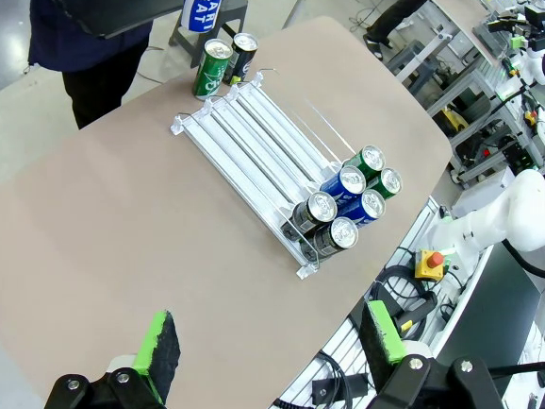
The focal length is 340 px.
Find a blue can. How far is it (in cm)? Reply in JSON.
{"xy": [347, 185], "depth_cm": 54.0}
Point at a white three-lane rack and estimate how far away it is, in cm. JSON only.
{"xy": [241, 131], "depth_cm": 67.4}
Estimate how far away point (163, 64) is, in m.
1.77
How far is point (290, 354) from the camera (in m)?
0.57
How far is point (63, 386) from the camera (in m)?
0.09
